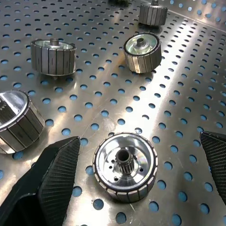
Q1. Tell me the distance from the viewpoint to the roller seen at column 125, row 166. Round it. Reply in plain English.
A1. Depth: 10 centimetres.

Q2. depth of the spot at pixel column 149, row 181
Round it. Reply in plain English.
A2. Estimated at 10 centimetres.

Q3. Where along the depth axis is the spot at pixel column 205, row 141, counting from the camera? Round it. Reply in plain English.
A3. Its depth is about 10 centimetres.

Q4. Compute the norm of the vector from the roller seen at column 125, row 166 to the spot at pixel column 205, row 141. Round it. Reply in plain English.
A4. approx 5 centimetres

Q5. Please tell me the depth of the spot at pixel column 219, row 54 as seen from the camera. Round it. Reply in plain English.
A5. It's roughly 23 centimetres from the lens.

